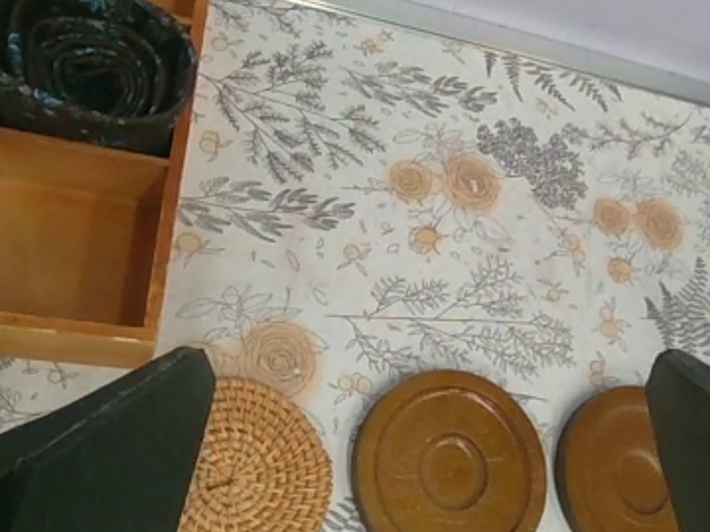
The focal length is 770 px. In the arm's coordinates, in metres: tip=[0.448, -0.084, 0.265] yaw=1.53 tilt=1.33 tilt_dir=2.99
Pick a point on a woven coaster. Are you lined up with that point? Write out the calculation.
Woven coaster: at (259, 491)
Spot straight below the gripper: (216, 515)
Offset right in the image: about 0.019 m
Offset up in the image: about 0.012 m
Image right, in the arm's axes = (cos(yaw), sin(yaw)) = (cos(1.53), sin(1.53)) = (0.041, 0.999)
Image up, in the arm's axes = (-sin(yaw), cos(yaw)) = (-0.999, 0.041)
Move = offset right * image right + offset up * image up = 0.019 * (0.041, 0.999) + 0.012 * (-0.999, 0.041) = (-0.011, 0.019) m
Goal = tip + move = (0.448, -0.084) + (-0.011, 0.019) = (0.437, -0.065) m
Length of the move = sqrt((-0.011)^2 + 0.019^2) = 0.022 m
Lined up (within 0.02 m)? 0.022 >= 0.02, so no
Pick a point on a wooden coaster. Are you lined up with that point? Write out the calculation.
Wooden coaster: at (448, 471)
Spot straight below the gripper: (216, 515)
Offset right in the image: about 0.116 m
Offset up in the image: about 0.028 m
Image right, in the arm's axes = (cos(yaw), sin(yaw)) = (cos(1.53), sin(1.53)) = (0.041, 0.999)
Image up, in the arm's axes = (-sin(yaw), cos(yaw)) = (-0.999, 0.041)
Move = offset right * image right + offset up * image up = 0.116 * (0.041, 0.999) + 0.028 * (-0.999, 0.041) = (-0.023, 0.117) m
Goal = tip + move = (0.448, -0.084) + (-0.023, 0.117) = (0.425, 0.033) m
Length of the move = sqrt((-0.023)^2 + 0.117^2) = 0.119 m
Lined up (within 0.02 m)? 0.119 >= 0.02, so no
